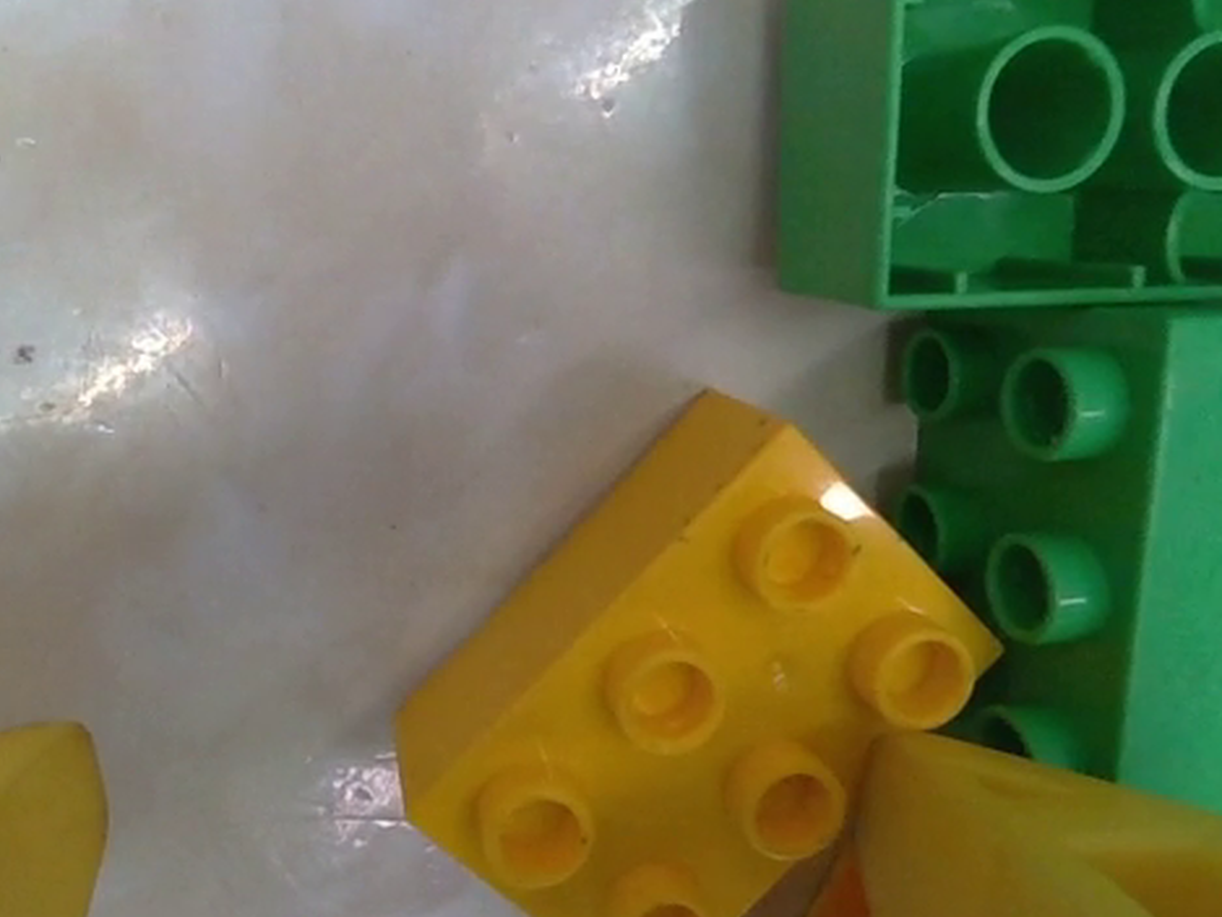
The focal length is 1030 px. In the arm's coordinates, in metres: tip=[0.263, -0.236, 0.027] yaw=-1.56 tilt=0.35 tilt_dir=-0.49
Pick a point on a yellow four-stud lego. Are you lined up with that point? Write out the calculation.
Yellow four-stud lego: at (699, 702)
Spot straight below the gripper: (481, 781)
Offset right in the image ≈ 0.018 m
Offset up in the image ≈ 0.011 m
Image right, in the arm's axes = (cos(yaw), sin(yaw)) = (cos(-1.56), sin(-1.56)) = (0.011, -1.000)
Image up, in the arm's axes = (-sin(yaw), cos(yaw)) = (1.000, 0.011)
Move = offset right × image right + offset up × image up = 0.018 × (0.011, -1.000) + 0.011 × (1.000, 0.011) = (0.011, -0.018) m
New position = tip + move = (0.263, -0.236) + (0.011, -0.018) = (0.274, -0.254) m
Length of the move = √(0.011² + (-0.018)²) = 0.021 m
Lined up (within 0.02 m)? 0.021 ≥ 0.02, so no
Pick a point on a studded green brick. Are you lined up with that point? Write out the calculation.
Studded green brick: at (1168, 527)
Spot straight below the gripper: (481, 781)
Offset right in the image ≈ 0.052 m
Offset up in the image ≈ 0.027 m
Image right, in the arm's axes = (cos(yaw), sin(yaw)) = (cos(-1.56), sin(-1.56)) = (0.011, -1.000)
Image up, in the arm's axes = (-sin(yaw), cos(yaw)) = (1.000, 0.011)
Move = offset right × image right + offset up × image up = 0.052 × (0.011, -1.000) + 0.027 × (1.000, 0.011) = (0.028, -0.052) m
New position = tip + move = (0.263, -0.236) + (0.028, -0.052) = (0.291, -0.288) m
Length of the move = √(0.028² + (-0.052)²) = 0.059 m
Lined up (within 0.02 m)? 0.059 ≥ 0.02, so no
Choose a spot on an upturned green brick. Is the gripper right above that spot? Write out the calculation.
Upturned green brick: at (1066, 110)
Spot straight below the gripper: (481, 781)
Offset right in the image ≈ 0.048 m
Offset up in the image ≈ 0.060 m
Image right, in the arm's axes = (cos(yaw), sin(yaw)) = (cos(-1.56), sin(-1.56)) = (0.011, -1.000)
Image up, in the arm's axes = (-sin(yaw), cos(yaw)) = (1.000, 0.011)
Move = offset right × image right + offset up × image up = 0.048 × (0.011, -1.000) + 0.060 × (1.000, 0.011) = (0.061, -0.047) m
New position = tip + move = (0.263, -0.236) + (0.061, -0.047) = (0.324, -0.283) m
Length of the move = √(0.061² + (-0.047)²) = 0.077 m
Lined up (within 0.02 m)? 0.077 ≥ 0.02, so no
